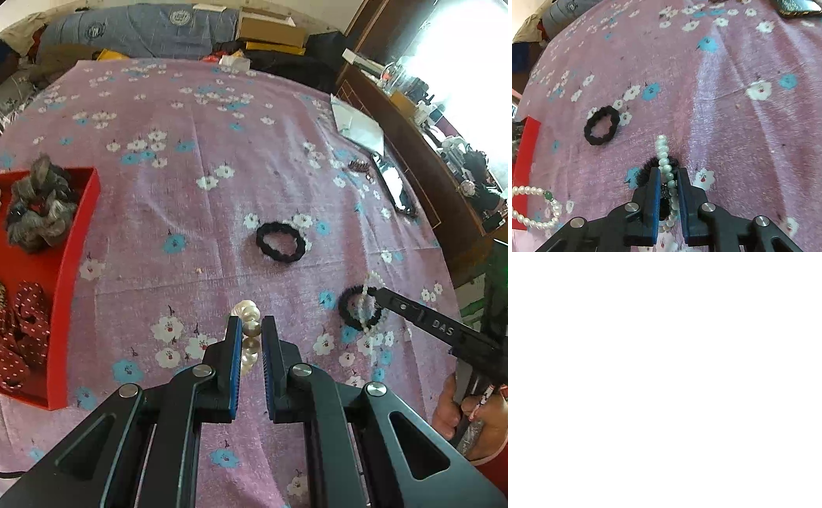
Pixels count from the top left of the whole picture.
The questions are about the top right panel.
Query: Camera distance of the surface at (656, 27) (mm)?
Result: roughly 257 mm
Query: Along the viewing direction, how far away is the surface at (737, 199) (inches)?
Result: roughly 4.7 in
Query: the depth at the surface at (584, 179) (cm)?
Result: roughly 19.2 cm
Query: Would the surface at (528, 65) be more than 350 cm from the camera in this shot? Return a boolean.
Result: false
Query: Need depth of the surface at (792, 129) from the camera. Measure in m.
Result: roughly 0.119 m
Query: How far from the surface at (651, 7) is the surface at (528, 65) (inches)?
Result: roughly 74.1 in
